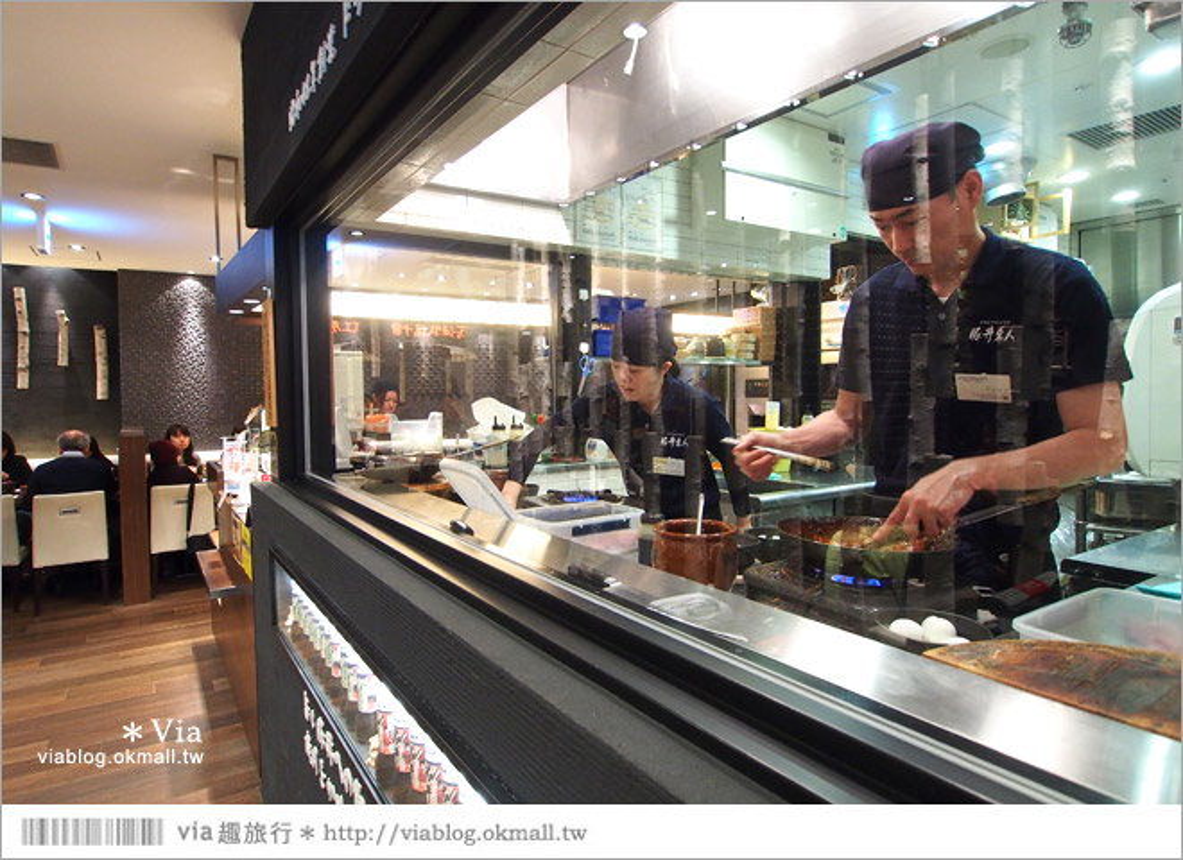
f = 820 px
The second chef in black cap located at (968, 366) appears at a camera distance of 4.4 feet.
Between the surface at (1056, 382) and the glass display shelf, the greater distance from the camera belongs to the glass display shelf.
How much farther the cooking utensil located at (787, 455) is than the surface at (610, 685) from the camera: 2.4 feet.
